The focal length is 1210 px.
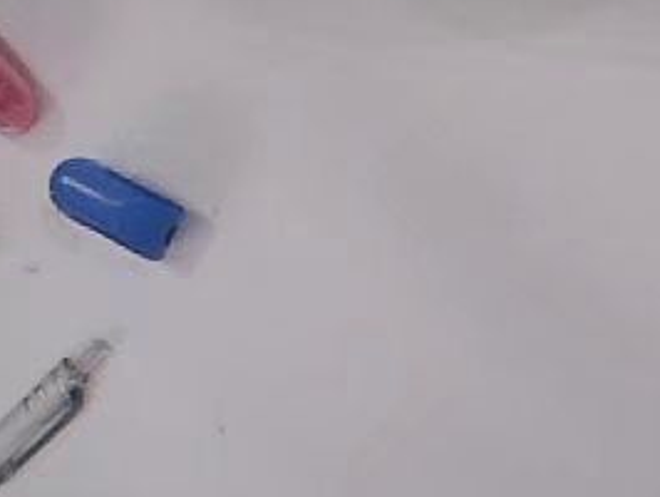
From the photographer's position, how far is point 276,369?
394 mm

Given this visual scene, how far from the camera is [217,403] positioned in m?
0.395

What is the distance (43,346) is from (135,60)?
9.9cm

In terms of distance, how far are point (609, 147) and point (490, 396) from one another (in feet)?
0.286

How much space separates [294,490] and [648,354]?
0.121 meters

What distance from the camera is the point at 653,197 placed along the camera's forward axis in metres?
0.383

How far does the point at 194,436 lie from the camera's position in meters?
0.395

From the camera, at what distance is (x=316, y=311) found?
39.4 cm

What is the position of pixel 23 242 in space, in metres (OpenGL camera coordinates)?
(-0.102, 0.002, -0.409)

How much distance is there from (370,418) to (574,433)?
0.212ft

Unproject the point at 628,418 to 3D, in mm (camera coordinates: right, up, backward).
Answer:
(94, -53, -378)

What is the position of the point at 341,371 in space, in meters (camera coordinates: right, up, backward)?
(0.004, -0.040, -0.391)

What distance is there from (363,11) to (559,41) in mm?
64

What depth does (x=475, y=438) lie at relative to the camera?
1.258 feet

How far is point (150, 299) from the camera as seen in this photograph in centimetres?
40.1

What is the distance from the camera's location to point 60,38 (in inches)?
16.29

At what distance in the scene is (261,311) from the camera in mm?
396

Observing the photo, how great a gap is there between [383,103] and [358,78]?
0.012 meters
